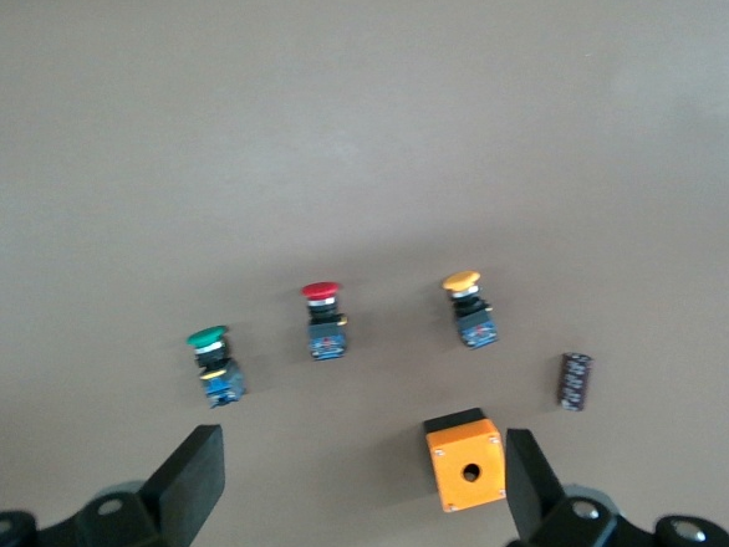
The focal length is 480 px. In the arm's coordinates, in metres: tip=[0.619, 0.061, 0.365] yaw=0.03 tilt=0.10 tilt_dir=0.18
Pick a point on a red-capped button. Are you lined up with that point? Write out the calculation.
Red-capped button: pixel (319, 291)
Where the gripper would land: (355, 286)
Offset right in the image: about -0.037 m
Offset up in the image: about 0.000 m
Image right, in the arm's axes = (cos(yaw), sin(yaw)) = (cos(0.03), sin(0.03)) = (1.000, 0.030)
Image up, in the arm's axes = (-sin(yaw), cos(yaw)) = (-0.030, 1.000)
Move = offset right * image right + offset up * image up = -0.037 * (1.000, 0.030) + 0.000 * (-0.030, 1.000) = (-0.037, -0.001) m
Target = tip + move = (0.619, 0.061) + (-0.037, -0.001) = (0.582, 0.060) m
Length of the move = sqrt((-0.037)^2 + (-0.001)^2) = 0.037 m
Lined up (within 0.02 m)? 0.037 >= 0.02, so no
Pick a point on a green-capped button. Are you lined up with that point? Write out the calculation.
Green-capped button: pixel (205, 337)
Where the gripper would land: (355, 286)
Offset right in the image: about -0.153 m
Offset up in the image: about -0.044 m
Image right, in the arm's axes = (cos(yaw), sin(yaw)) = (cos(0.03), sin(0.03)) = (1.000, 0.030)
Image up, in the arm's axes = (-sin(yaw), cos(yaw)) = (-0.030, 1.000)
Move = offset right * image right + offset up * image up = -0.153 * (1.000, 0.030) + (-0.044) * (-0.030, 1.000) = (-0.152, -0.049) m
Target = tip + move = (0.619, 0.061) + (-0.152, -0.049) = (0.467, 0.012) m
Length of the move = sqrt((-0.152)^2 + (-0.049)^2) = 0.160 m
Lined up (within 0.02 m)? 0.160 >= 0.02, so no
